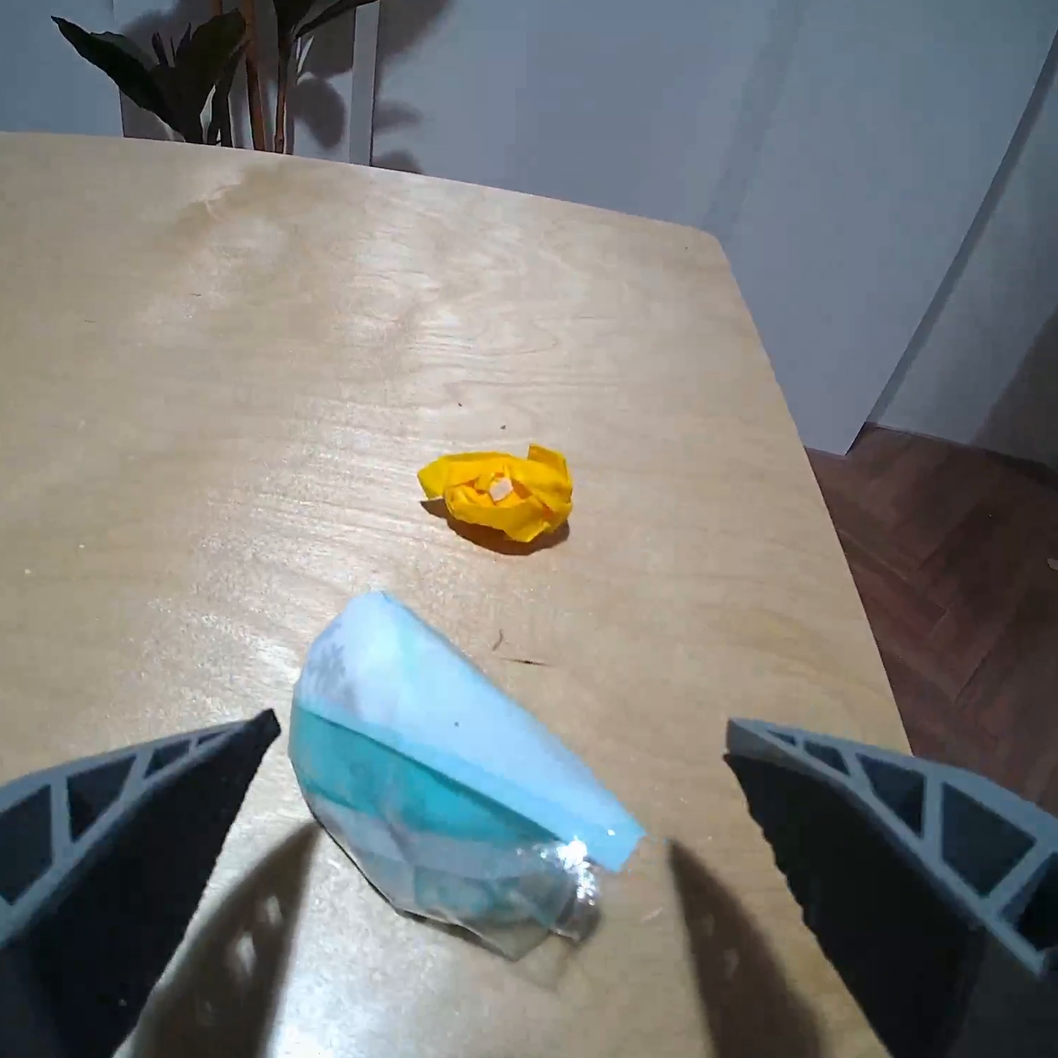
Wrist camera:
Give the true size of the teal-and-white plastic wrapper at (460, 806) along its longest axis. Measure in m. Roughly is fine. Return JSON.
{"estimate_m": 0.09}
